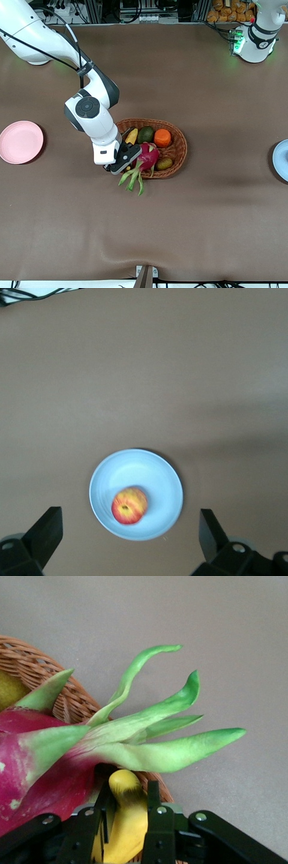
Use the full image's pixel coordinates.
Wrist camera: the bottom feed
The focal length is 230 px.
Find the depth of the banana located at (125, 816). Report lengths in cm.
13.6 cm
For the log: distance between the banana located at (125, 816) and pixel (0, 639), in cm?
19.8 cm
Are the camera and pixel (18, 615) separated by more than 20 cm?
yes
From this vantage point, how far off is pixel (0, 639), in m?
0.217 m
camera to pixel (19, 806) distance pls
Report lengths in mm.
141 mm
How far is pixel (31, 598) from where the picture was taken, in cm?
29.2 cm
